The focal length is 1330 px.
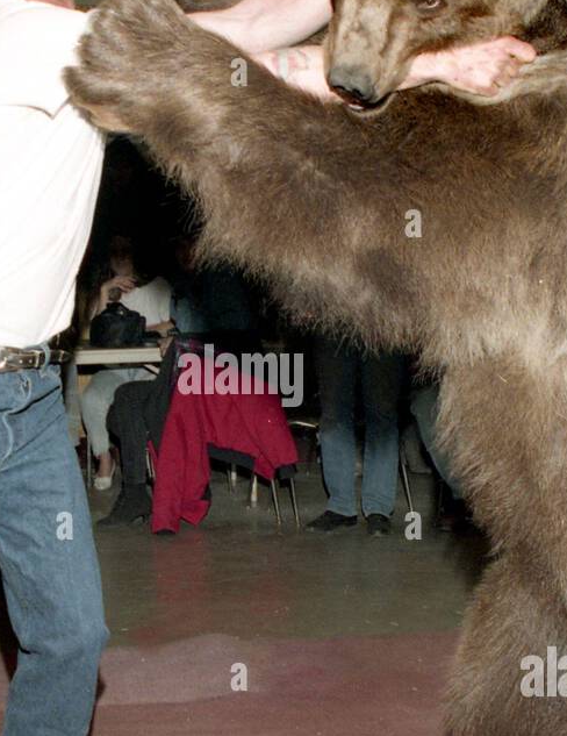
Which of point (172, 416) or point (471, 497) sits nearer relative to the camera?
point (471, 497)

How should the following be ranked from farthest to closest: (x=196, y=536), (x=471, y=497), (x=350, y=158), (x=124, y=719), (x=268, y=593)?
(x=196, y=536), (x=268, y=593), (x=124, y=719), (x=471, y=497), (x=350, y=158)

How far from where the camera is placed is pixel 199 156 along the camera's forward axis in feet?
8.81

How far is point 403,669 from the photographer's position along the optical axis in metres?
5.37

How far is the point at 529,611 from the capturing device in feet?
11.1

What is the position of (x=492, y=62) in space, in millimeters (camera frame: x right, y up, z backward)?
(424, 622, -2764)

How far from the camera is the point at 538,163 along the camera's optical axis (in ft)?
8.87

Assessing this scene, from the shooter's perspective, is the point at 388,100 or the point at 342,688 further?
the point at 342,688

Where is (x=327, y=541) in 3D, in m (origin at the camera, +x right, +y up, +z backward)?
(0.27, -1.07, -8.22)

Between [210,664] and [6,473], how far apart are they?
8.65ft

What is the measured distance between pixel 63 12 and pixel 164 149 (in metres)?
0.40

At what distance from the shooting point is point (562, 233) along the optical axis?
2749mm

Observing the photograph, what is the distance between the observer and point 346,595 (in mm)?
6799

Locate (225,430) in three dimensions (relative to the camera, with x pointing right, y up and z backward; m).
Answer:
(-0.38, -0.41, -8.73)

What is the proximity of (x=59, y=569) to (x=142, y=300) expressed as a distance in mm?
7145

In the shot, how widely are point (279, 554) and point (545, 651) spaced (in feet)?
15.1

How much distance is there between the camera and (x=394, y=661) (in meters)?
5.49

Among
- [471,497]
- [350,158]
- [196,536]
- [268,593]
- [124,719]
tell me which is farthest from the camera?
[196,536]

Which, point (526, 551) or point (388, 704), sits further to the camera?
point (388, 704)

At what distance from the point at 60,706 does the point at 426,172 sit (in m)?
1.58

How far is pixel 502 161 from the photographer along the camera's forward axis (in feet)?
8.83

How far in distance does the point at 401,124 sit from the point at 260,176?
0.97ft

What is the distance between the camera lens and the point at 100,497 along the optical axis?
10027 mm
